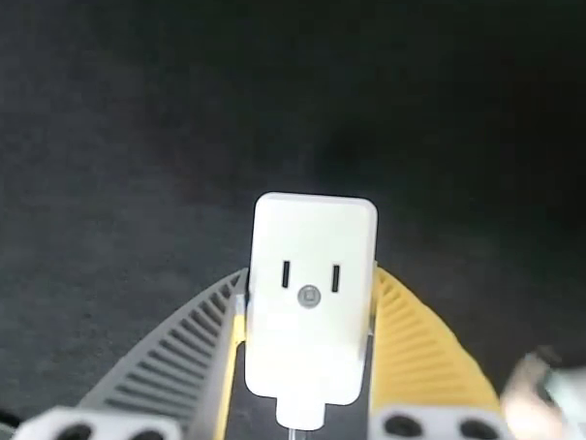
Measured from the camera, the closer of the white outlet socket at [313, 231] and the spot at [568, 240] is the white outlet socket at [313, 231].
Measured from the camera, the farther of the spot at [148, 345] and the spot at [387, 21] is the spot at [387, 21].
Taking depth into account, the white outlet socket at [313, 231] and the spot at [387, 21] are sixty-five millimetres apart.
